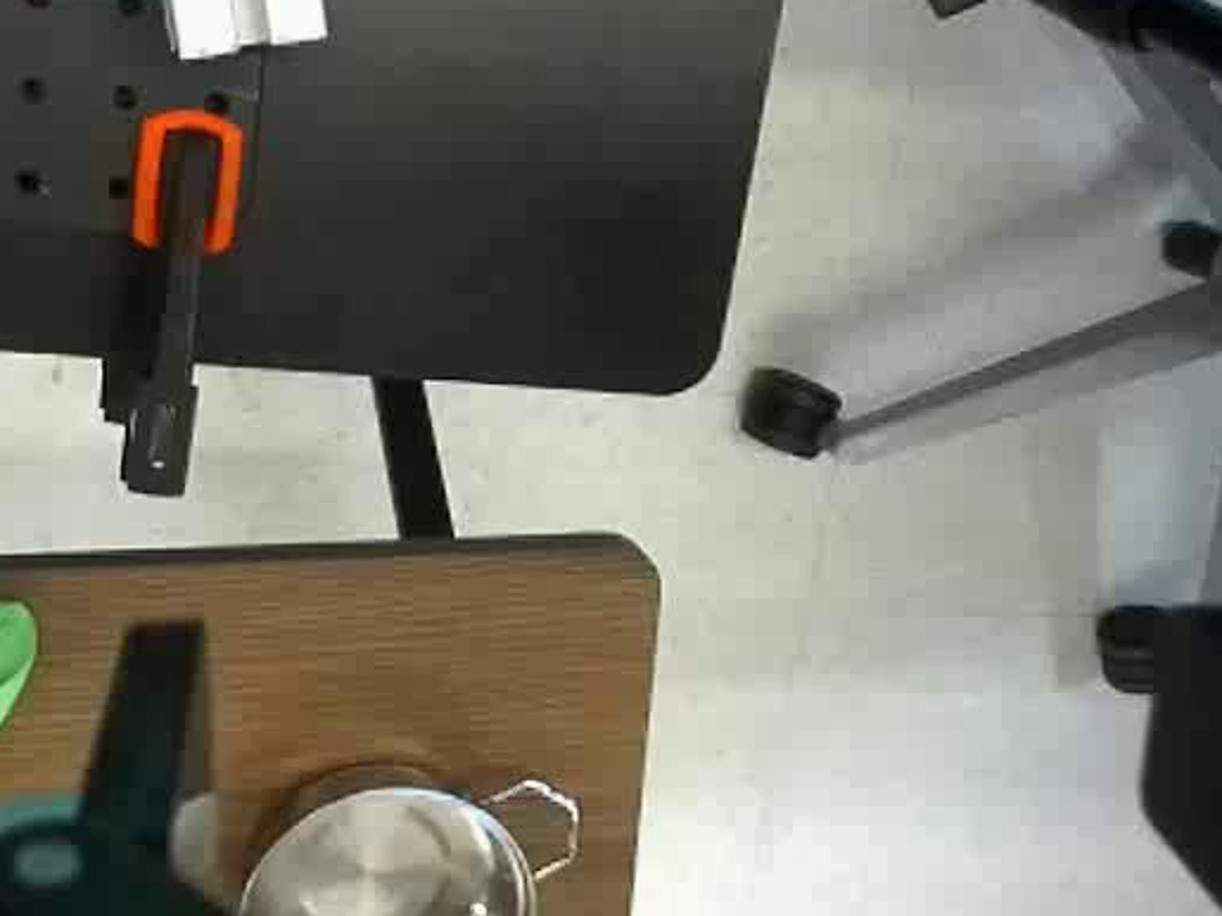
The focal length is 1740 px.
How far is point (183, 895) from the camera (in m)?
0.114
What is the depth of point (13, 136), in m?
0.490
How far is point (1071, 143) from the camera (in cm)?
129.6
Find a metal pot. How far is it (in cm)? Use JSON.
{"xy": [397, 888], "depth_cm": 58.9}
